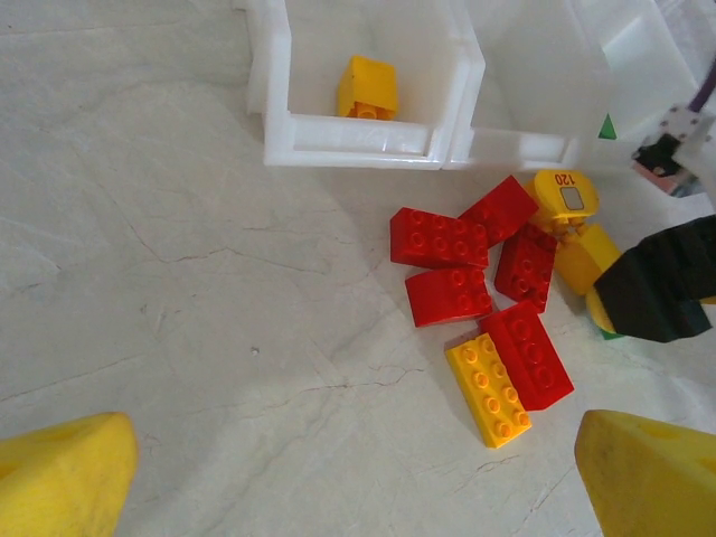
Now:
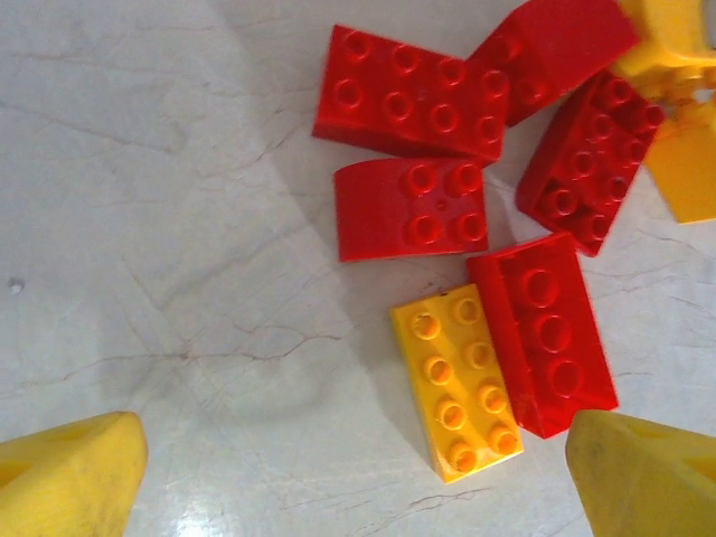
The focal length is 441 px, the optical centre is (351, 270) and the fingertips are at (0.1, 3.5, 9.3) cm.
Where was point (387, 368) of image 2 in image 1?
[450, 385]
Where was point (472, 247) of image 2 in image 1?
[485, 312]
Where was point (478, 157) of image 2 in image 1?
[478, 266]
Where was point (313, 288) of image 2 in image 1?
[405, 343]
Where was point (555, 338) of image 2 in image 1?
[535, 355]
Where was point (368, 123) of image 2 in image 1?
[426, 253]
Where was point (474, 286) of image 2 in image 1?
[487, 334]
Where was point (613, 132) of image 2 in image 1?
[537, 250]
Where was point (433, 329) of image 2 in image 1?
[474, 357]
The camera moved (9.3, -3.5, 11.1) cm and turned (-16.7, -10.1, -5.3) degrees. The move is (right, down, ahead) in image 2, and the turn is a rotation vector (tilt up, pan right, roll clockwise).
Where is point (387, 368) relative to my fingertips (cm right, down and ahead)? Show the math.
Same point in image 1: (450, 385)
Lens distortion: small
Corrected for the turn = (450, 385) rotated by (16.7, 10.1, 5.3) degrees = (525, 269)
Shift in x = 525 - 387 = 138 px
Pixels from centre = 525 - 351 = 174 px
Depth = (focal length * move right - pixels from centre * move ahead) / shift = (441 * 9.3 - 174 * 11.1) / 138 = (4101.3 - 1931.4) / 138 = 2169.9 / 138 = 15.7 cm
Right of the camera = (x - centre x) * depth / focal length = (387 - 351) * 15.7 / 441 = 1.3 cm
Down from the camera = (y - centre y) * depth / focal length = (368 - 270) * 15.7 / 441 = 3.5 cm
Offset = (right, down, depth) - fingertips = (1.3, 3.5, 15.7) - (0.1, 3.5, 9.3) = (1.2, 0.0, 6.4) cm
Would closing now pinch that exact spot? no
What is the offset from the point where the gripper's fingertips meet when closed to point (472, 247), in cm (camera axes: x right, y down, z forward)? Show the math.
Same point in image 1: (485, 312)
Lens distortion: small
Corrected for the turn = (485, 312) rotated by (16.7, 10.1, 5.3) degrees = (579, 198)
Shift in x = 579 - 472 = 107 px
Pixels from centre = 579 - 351 = 228 px
Depth = (focal length * move right - pixels from centre * move ahead) / shift = (441 * 9.3 - 228 * 11.1) / 107 = (4101.3 - 2530.8) / 107 = 1570.5 / 107 = 14.7 cm
Right of the camera = (x - centre x) * depth / focal length = (472 - 351) * 14.7 / 441 = 4.0 cm
Down from the camera = (y - centre y) * depth / focal length = (247 - 270) * 14.7 / 441 = -0.8 cm
Offset = (right, down, depth) - fingertips = (4.0, -0.8, 14.7) - (0.1, 3.5, 9.3) = (3.9, -4.3, 5.4) cm
Would closing now pinch that exact spot? no
